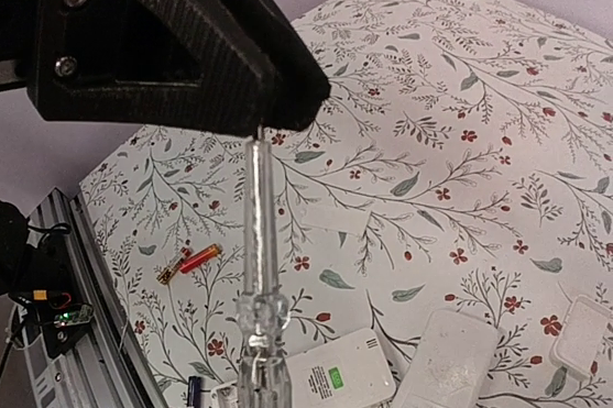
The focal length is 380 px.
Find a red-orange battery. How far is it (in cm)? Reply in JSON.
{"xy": [208, 253], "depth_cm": 35.9}
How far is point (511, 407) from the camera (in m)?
0.20
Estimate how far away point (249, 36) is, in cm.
7.5
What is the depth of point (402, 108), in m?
0.37
